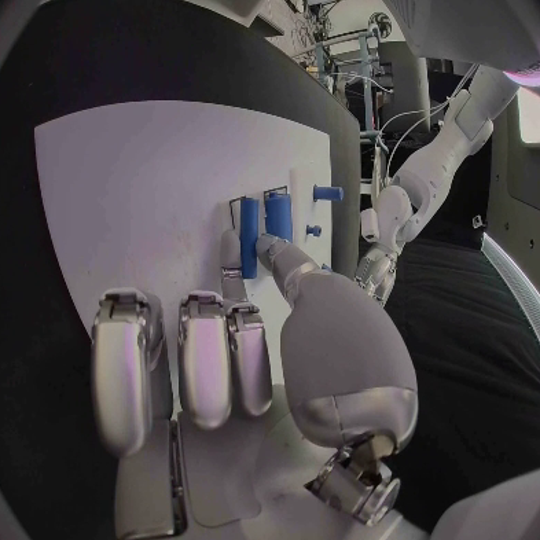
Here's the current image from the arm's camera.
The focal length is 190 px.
Say the depth of the spot at pixel (287, 125). Answer in cm. Number only.
21
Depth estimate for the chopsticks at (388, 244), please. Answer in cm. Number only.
Not visible.
Is the spot at pixel (433, 272) more in the foreground than the spot at pixel (213, 94)? Write 1 for yes and 0 for no.
0
